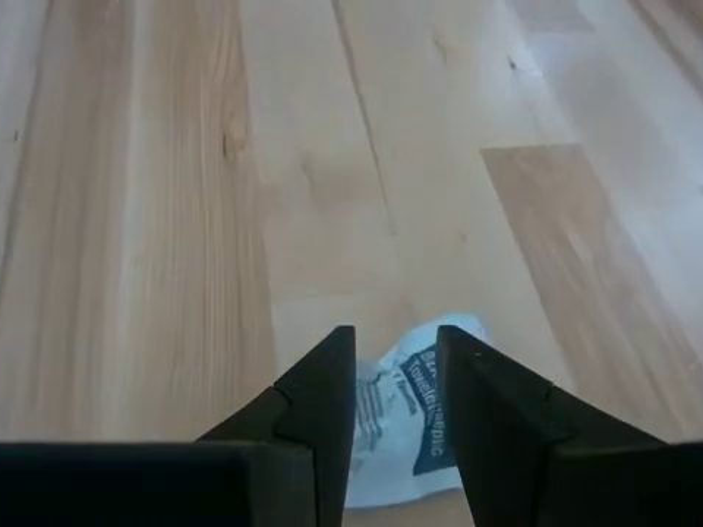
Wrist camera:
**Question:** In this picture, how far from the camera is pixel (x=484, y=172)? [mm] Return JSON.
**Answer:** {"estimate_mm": 183}

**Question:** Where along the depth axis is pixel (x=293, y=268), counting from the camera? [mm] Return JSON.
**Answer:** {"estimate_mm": 151}

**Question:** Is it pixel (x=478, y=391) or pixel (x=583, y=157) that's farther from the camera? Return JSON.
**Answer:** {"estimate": "pixel (x=583, y=157)"}

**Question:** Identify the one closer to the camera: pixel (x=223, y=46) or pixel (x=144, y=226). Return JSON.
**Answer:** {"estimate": "pixel (x=144, y=226)"}

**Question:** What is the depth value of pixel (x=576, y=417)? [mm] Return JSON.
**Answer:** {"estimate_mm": 64}

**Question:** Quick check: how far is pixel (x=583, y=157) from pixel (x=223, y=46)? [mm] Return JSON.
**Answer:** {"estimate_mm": 158}

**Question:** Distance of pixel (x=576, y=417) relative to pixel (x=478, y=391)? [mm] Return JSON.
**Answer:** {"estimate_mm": 19}

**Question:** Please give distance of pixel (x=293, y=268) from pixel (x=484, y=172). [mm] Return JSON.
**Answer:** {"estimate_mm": 85}

